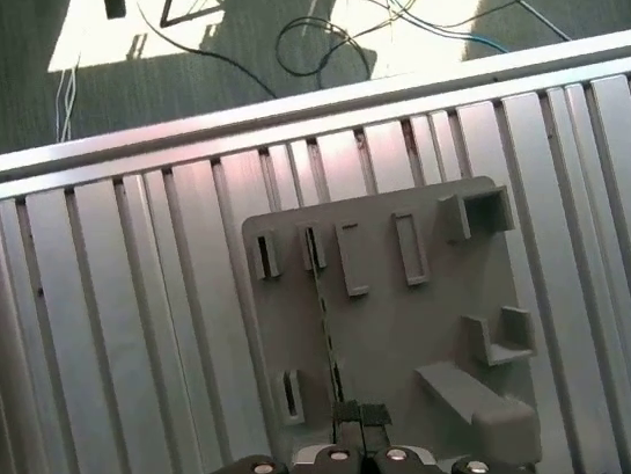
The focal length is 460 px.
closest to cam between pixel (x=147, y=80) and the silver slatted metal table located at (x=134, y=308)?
silver slatted metal table located at (x=134, y=308)
